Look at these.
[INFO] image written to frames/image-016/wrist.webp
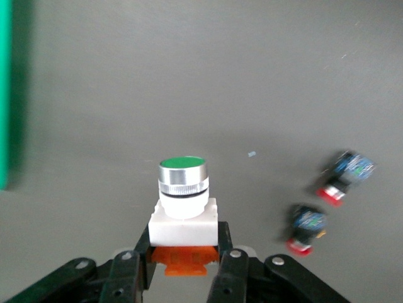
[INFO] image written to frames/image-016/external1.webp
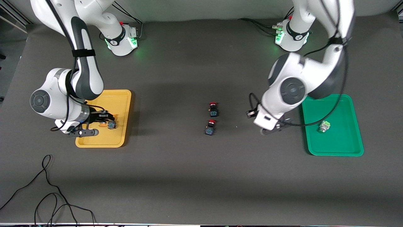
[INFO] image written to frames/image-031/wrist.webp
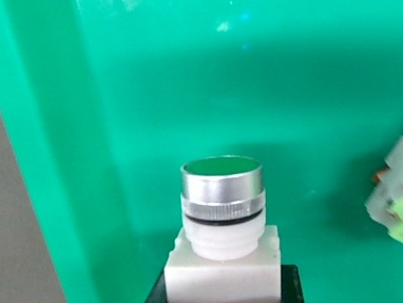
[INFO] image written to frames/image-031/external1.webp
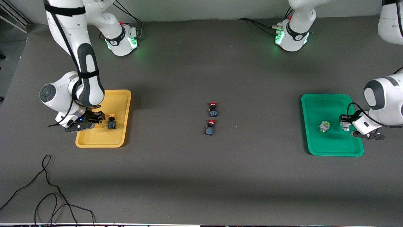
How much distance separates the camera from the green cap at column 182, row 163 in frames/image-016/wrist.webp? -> About 5 in.
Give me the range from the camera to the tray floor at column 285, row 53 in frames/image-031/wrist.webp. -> Estimated at 6 in.
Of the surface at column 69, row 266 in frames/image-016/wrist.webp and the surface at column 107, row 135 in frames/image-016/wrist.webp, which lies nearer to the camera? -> Looks like the surface at column 69, row 266 in frames/image-016/wrist.webp.
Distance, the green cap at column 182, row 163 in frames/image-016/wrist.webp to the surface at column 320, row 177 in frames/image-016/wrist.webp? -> approx 12 in
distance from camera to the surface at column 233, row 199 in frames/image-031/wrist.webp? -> Looks like 5 in.
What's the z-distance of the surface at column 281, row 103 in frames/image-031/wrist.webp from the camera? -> The depth is 7 in.
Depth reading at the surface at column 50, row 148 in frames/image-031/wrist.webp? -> Its depth is about 6 in.
